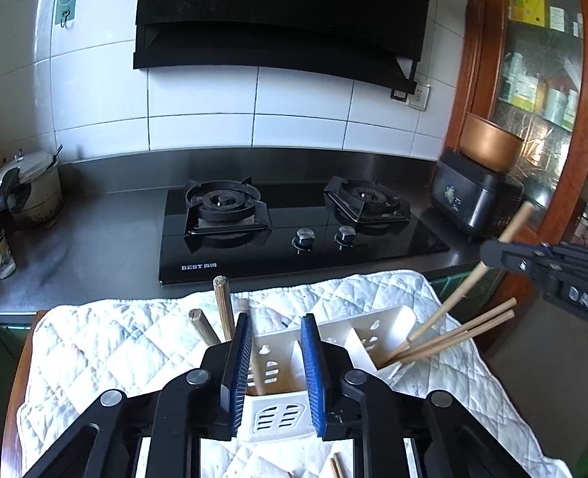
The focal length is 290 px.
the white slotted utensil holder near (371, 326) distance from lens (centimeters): 29
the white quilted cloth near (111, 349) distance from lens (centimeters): 33
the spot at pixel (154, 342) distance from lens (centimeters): 36
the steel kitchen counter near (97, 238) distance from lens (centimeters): 57
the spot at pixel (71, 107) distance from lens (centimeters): 60
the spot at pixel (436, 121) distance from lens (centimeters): 104
